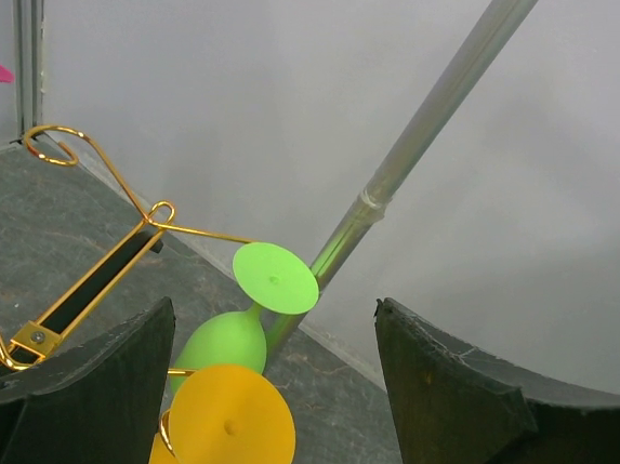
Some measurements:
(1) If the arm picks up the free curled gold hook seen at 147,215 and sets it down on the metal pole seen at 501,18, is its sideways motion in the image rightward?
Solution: Yes
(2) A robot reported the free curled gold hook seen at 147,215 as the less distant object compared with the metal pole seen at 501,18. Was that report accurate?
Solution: No
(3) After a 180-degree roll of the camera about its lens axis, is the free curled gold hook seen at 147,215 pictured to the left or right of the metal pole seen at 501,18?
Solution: Right
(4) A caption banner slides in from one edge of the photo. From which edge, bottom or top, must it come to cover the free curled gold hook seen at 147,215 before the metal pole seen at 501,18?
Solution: Bottom
